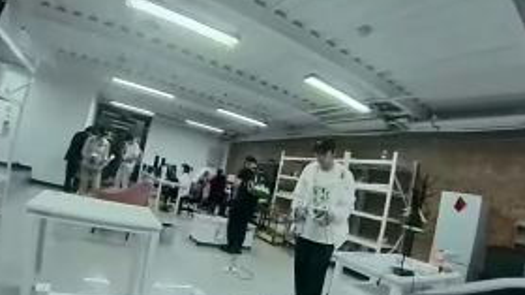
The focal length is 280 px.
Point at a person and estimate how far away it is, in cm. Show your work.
Location: (319, 224)
Endpoints: (293, 221), (347, 221)
Apparent size = 347 − 293 = 54 px
Real size ≈ 45.2 cm
Depth = focal length × real size ÷ apparent size = 280 × 45.2 ÷ 54 = 234.4 cm
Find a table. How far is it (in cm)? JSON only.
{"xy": [90, 211], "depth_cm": 161.1}
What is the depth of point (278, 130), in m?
5.86
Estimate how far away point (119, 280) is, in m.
2.35
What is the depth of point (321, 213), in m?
2.24
